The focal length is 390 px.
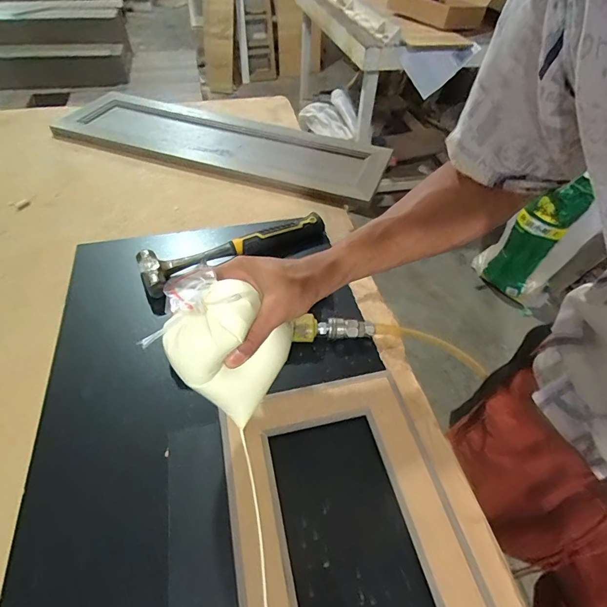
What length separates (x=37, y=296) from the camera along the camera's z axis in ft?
1.745

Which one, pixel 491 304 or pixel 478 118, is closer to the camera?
pixel 478 118

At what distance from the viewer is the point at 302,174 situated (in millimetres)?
728

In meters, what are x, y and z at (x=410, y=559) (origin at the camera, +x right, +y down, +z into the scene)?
(0.090, 0.216, 0.326)

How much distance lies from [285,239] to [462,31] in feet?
5.242

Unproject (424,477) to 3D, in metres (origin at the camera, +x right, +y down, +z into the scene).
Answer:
(0.113, 0.163, 0.362)

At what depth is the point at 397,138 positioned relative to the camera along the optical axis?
7.904 feet

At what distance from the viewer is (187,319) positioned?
29.3 cm

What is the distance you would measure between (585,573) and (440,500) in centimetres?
22.7

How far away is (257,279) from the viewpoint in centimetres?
33.7

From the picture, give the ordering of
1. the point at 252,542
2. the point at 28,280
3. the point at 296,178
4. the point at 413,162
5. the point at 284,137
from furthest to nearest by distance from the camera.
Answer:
the point at 413,162
the point at 284,137
the point at 296,178
the point at 28,280
the point at 252,542

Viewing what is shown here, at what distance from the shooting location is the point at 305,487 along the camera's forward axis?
366 mm

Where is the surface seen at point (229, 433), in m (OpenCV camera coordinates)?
(-0.072, 0.127, 0.376)

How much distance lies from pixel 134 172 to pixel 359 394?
60.6 cm

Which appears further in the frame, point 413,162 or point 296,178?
point 413,162

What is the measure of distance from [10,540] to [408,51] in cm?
184.5

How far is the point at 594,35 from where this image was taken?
0.670ft

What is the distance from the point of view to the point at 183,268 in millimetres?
541

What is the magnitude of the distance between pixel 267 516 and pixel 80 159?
29.22 inches

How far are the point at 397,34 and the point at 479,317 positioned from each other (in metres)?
1.214

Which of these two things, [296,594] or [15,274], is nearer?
[296,594]

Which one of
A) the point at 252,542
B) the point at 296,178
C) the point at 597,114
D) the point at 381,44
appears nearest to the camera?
the point at 597,114

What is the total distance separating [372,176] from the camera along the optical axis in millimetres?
718
